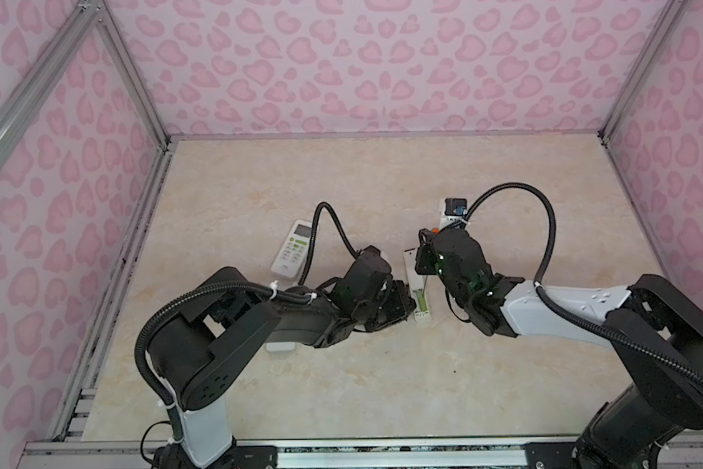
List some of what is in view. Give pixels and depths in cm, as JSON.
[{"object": "small white remote control", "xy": [290, 346], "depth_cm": 88.2}, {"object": "white remote with green buttons", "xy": [295, 245], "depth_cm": 100.1}]
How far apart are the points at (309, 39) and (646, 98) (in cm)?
81.8
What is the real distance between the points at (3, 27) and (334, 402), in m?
0.821
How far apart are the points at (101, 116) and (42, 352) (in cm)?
47.4
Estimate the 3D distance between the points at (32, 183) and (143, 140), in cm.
40.8
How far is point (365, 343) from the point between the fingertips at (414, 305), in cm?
11.9
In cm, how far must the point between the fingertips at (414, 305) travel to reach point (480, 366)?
16.1
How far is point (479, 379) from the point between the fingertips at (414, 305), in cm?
17.3
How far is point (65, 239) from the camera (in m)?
0.890
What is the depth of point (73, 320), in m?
0.904
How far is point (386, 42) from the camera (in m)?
1.059
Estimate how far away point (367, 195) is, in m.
1.111
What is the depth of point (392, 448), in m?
0.781
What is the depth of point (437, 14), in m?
1.006
